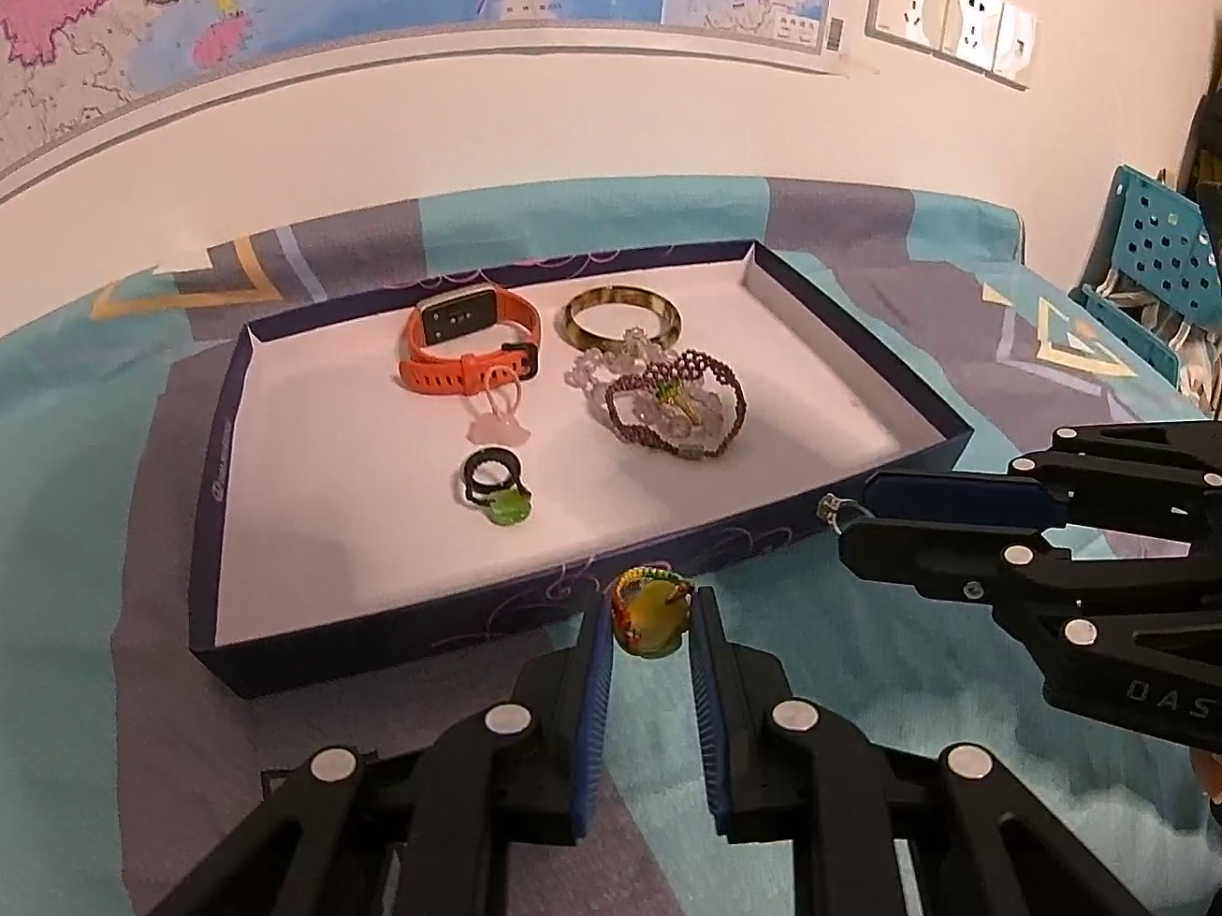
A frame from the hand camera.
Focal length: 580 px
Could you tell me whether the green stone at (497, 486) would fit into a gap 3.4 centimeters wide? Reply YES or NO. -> YES
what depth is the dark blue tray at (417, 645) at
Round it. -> 15 centimeters
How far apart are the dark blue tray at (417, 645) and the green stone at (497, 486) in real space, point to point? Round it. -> 7 centimeters
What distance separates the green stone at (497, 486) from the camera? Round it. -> 21 centimeters
